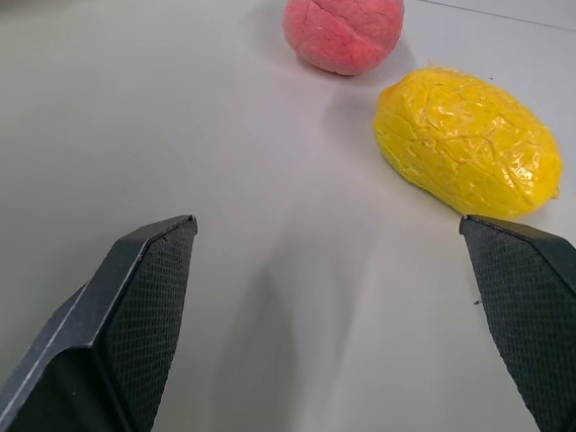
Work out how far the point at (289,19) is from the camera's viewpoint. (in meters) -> ~0.201 meters
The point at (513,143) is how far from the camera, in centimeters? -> ~14.4 centimeters
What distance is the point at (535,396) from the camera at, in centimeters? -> ~7.1 centimeters
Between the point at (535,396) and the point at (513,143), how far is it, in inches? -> ~4.0 inches
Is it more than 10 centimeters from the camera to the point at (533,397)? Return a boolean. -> False
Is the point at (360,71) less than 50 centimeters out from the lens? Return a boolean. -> True
